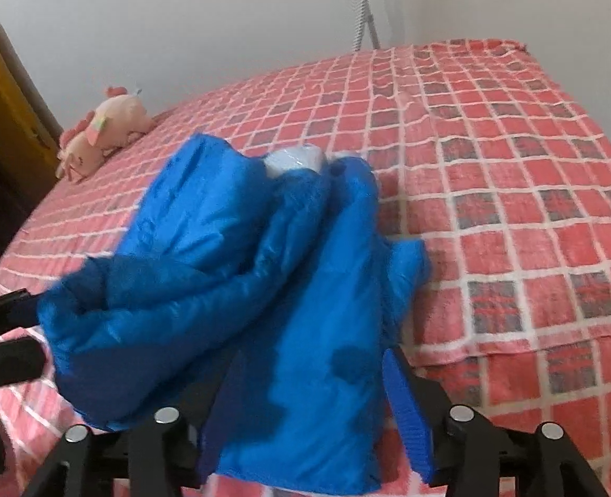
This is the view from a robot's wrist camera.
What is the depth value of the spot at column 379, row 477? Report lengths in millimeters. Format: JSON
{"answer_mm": 155}

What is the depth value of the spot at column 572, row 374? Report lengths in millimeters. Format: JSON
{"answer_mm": 150}

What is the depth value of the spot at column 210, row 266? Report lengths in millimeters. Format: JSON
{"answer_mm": 170}

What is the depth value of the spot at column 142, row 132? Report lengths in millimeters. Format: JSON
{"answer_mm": 790}

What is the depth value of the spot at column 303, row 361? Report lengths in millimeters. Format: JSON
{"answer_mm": 167}

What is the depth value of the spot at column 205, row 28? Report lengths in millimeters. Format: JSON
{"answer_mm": 1005}

